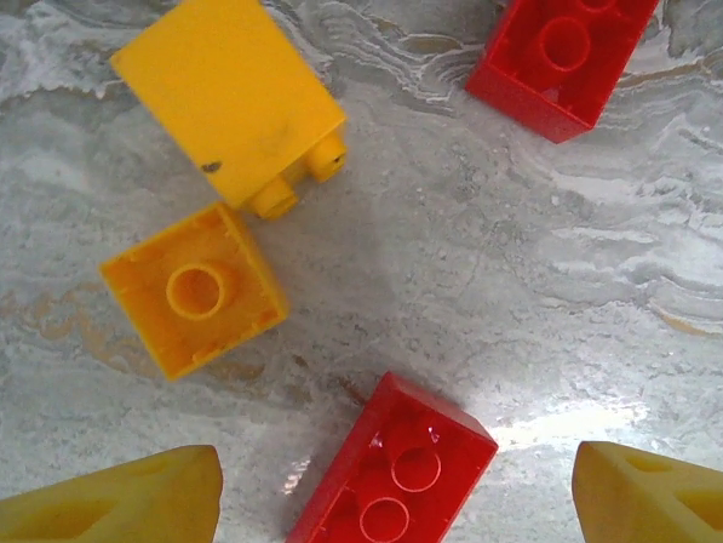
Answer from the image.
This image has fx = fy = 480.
[request] If something is placed just left of the yellow brick at [214, 67] in the picture, is it on the side of the yellow brick at [214, 67] that faces the red lego at [556, 57]?
[reply] no
[request] Printed on a clear overhead transparency and flipped over, which side of the yellow brick at [214, 67] would the red lego at [556, 57] show up on, left or right?
[reply] left
